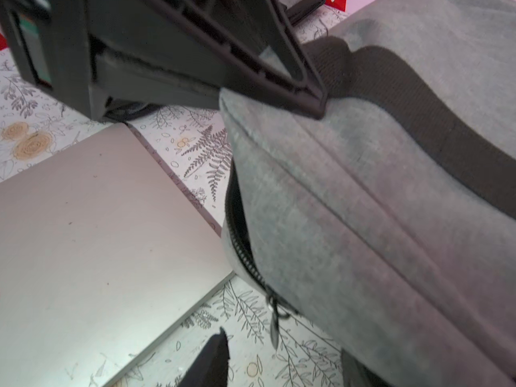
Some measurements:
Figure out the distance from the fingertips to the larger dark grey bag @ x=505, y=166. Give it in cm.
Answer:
12.7 cm
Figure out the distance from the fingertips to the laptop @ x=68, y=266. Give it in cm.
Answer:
19.8 cm
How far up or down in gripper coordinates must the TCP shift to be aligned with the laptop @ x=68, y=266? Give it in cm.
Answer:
down 4.7 cm
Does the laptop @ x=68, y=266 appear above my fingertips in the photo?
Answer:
yes
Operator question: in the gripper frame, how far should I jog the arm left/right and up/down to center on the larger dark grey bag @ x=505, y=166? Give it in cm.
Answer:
right 10.4 cm; up 4.3 cm
